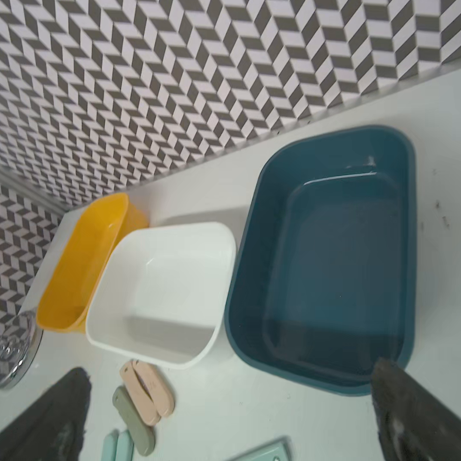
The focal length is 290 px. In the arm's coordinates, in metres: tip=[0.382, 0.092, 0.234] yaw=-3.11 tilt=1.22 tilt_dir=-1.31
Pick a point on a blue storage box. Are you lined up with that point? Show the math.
Blue storage box: pixel (321, 294)
Going straight down, the gripper lands at: (346, 435)
Gap right in the image ≈ 0.010 m, ignoring height (the point only appears left of the landing spot because of the viewpoint)
Gap up in the image ≈ 0.111 m
Image right, in the arm's axes = (cos(yaw), sin(yaw)) = (cos(-3.11), sin(-3.11)) = (-1.000, -0.032)
Image up, in the arm's axes = (-sin(yaw), cos(yaw)) = (0.032, -1.000)
Move = gap right · image right + gap up · image up = 0.010 · (-1.000, -0.032) + 0.111 · (0.032, -1.000) = (-0.006, -0.111) m
Goal = tip + move = (0.382, 0.092) + (-0.006, -0.111) = (0.376, -0.019) m
Distance to move = √((-0.006)² + (-0.111)²) = 0.111 m
Lined up (within 0.02 m)? 0.111 ≥ 0.02, so no
